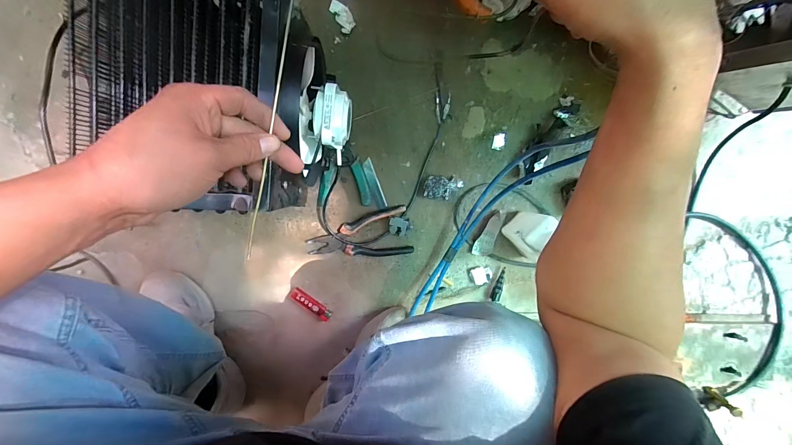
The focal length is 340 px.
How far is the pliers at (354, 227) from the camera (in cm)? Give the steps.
Edges: (308, 252), (406, 207)
Physical size parallel to the image plane ~ 20.4 cm
Apparent size = sqrt((406 - 308)**2 + (252 - 207)**2) = 108 px
Depth = focal length * physical size / apparent size = 340 * 20.4 / 108 = 64.2 cm
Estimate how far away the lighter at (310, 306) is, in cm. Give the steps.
Edges: (290, 290), (330, 318)
Physical size parallel to the image plane ~ 9.3 cm
Apparent size = sqrt((330 - 290)**2 + (318 - 290)**2) = 49 px
Depth = focal length * physical size / apparent size = 340 * 9.3 / 49 = 64.5 cm
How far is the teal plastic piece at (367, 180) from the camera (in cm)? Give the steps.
Edges: (357, 159), (376, 209)
Physical size parallel to the image plane ~ 9.9 cm
Apparent size = sqrt((376 - 357)**2 + (209 - 159)**2) = 53 px
Depth = focal length * physical size / apparent size = 340 * 9.9 / 53 = 63.5 cm
